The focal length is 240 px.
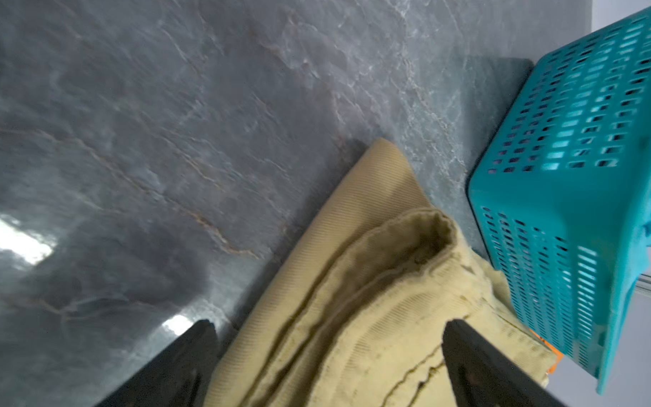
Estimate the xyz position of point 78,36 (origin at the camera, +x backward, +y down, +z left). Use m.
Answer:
(-0.072, -0.048, 0.076)

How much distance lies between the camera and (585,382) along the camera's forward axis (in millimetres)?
618

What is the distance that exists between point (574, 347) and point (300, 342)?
324 mm

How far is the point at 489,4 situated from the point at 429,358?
0.873ft

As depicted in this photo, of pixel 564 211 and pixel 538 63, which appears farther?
pixel 538 63

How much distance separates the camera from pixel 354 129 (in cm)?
14.1

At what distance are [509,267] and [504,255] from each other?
2.3cm

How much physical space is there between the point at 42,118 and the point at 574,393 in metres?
1.012

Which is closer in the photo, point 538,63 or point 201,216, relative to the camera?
point 201,216

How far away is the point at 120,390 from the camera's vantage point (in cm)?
6.6

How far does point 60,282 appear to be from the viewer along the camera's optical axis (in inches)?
3.19

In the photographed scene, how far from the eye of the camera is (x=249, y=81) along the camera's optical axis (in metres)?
0.103

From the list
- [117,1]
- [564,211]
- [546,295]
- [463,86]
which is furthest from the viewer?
[546,295]

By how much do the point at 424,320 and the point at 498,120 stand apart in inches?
8.40

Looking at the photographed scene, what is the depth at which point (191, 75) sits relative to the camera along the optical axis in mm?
90

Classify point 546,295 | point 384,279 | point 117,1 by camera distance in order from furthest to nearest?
point 546,295
point 384,279
point 117,1

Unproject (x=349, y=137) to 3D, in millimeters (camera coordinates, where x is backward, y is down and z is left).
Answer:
(-140, -37, -14)

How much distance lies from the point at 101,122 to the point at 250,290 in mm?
88

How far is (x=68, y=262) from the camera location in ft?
0.266

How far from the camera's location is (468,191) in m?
0.225

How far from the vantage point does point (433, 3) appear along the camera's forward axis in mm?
159

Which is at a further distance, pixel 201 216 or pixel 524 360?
pixel 524 360

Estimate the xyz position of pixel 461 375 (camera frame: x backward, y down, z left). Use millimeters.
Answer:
(-84, 55, -46)
